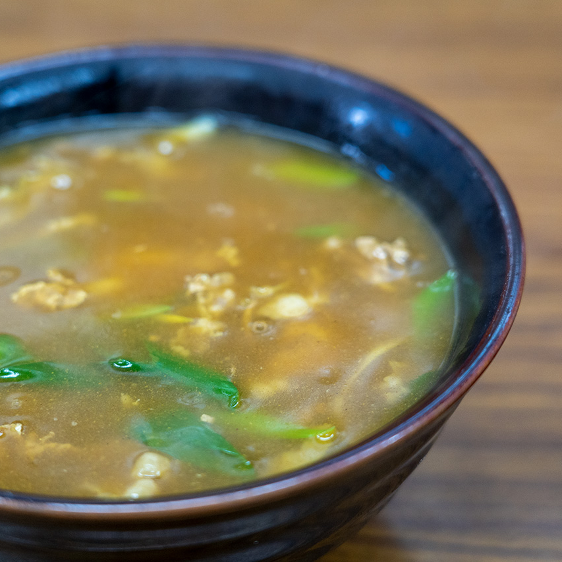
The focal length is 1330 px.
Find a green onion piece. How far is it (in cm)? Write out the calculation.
Position in the image: (191, 443)
Endpoints: (134, 420), (253, 468)
Apparent span = sqrt((253 - 134)^2 + (468 - 420)^2) = 128 px
Actual span: about 3.0 cm
Depth = focal length * actual span / apparent span = 1330 * 3.0 / 128 = 31.2 cm
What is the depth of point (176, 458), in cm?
31.0
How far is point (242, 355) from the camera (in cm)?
33.8
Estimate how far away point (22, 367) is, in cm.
33.4
